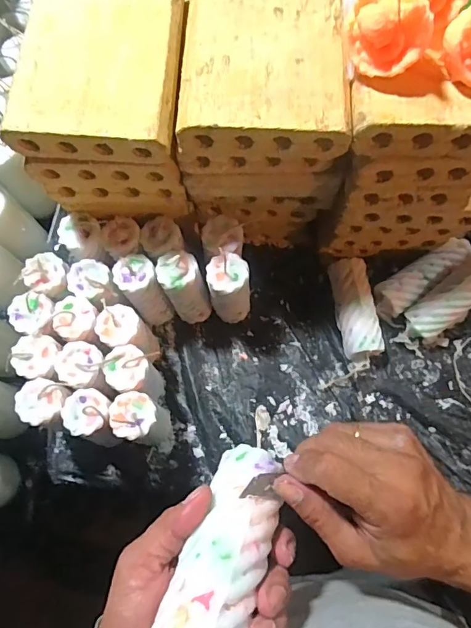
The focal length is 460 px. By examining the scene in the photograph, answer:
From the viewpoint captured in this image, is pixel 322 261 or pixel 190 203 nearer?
pixel 190 203

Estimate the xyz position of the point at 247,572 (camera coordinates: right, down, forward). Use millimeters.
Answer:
(7, 152, 270)

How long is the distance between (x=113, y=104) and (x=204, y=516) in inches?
15.06

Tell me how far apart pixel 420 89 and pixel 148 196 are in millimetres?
307

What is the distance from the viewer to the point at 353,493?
26.4 centimetres

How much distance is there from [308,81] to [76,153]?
0.238m

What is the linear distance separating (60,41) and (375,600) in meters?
0.569

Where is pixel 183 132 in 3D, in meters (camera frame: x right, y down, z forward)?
(-0.049, -0.170, 0.429)

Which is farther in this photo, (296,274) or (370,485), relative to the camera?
(296,274)

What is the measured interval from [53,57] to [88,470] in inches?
19.32

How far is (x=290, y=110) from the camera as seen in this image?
1.376 feet

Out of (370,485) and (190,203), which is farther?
(190,203)

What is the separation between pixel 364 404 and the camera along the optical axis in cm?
62.5

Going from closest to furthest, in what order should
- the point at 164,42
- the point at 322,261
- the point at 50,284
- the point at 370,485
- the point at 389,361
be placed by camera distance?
the point at 370,485 < the point at 164,42 < the point at 50,284 < the point at 389,361 < the point at 322,261

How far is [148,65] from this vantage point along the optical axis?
1.529 ft

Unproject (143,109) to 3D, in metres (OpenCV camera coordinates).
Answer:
(-0.089, -0.200, 0.448)

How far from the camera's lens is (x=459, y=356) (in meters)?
0.641

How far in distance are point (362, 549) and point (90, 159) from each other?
16.67 inches

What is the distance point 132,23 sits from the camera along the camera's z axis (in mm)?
482

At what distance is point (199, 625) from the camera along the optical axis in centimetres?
23.9

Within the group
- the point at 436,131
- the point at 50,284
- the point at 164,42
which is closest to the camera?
the point at 436,131

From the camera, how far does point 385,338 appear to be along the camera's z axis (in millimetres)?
651

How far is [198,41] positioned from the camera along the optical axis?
445mm
